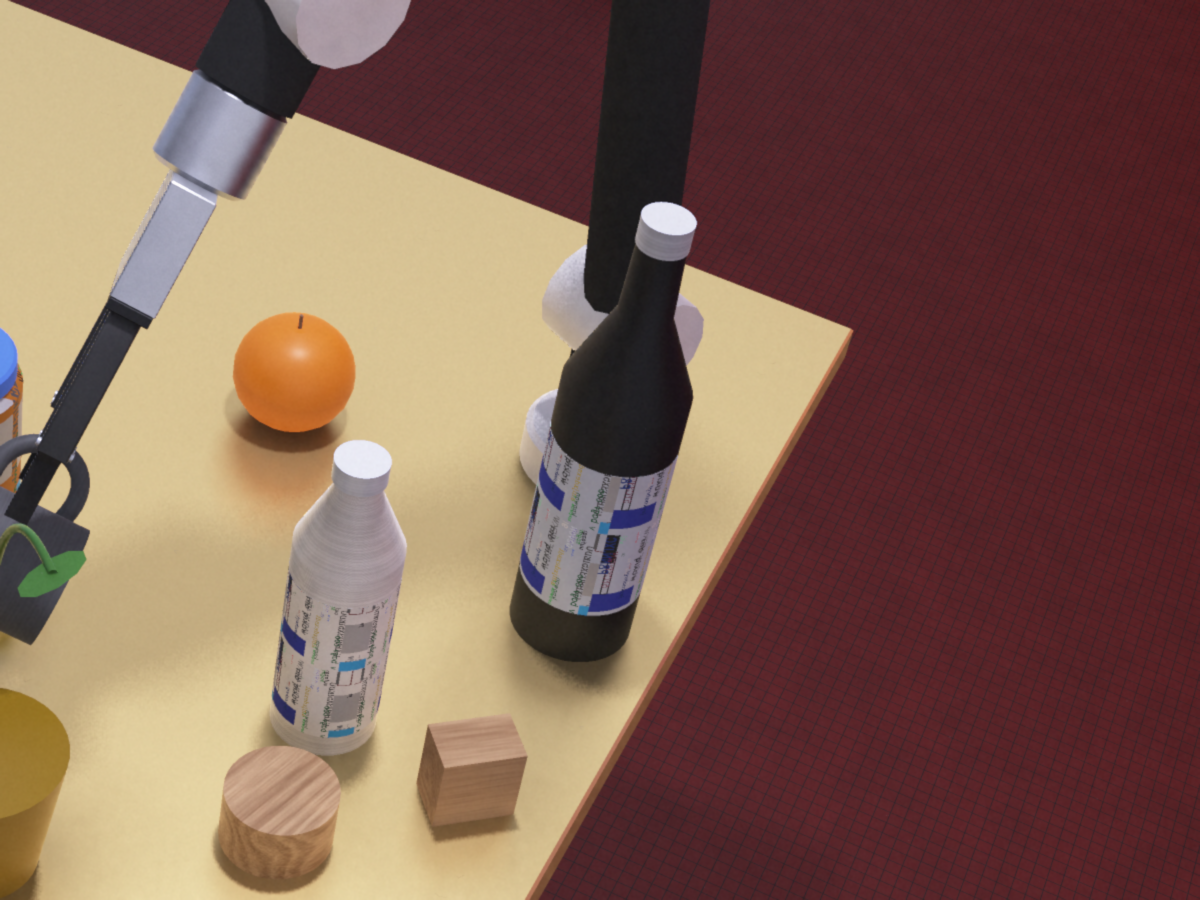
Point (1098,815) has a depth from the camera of 2.46 meters.
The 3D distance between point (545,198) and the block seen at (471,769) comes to 2.04 meters.
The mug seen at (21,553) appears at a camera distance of 1.13 meters.
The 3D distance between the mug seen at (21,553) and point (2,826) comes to 0.14 meters.
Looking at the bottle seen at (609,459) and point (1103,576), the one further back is point (1103,576).
